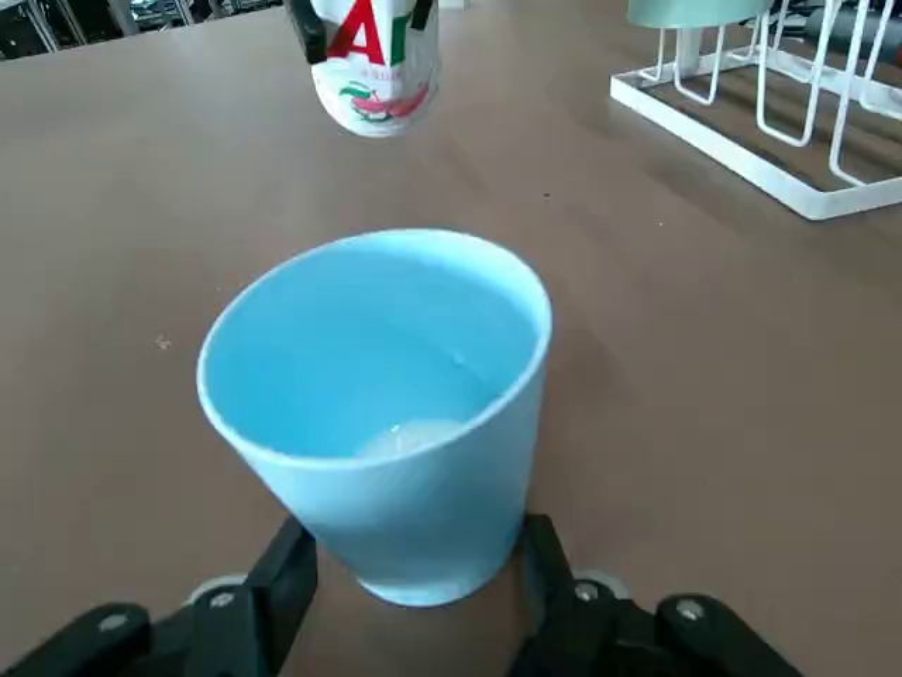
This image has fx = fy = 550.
1. gripper pushed 0.04m where it points... still short of the cup at column 378, row 408? (Y/N)
N
2. To get the cup at column 378, row 408 straight ahead of the gripper, up or down in its camera view?
Up
3. How far does the cup at column 378, row 408 sit to either side of the jaws?
Left by 0.015m
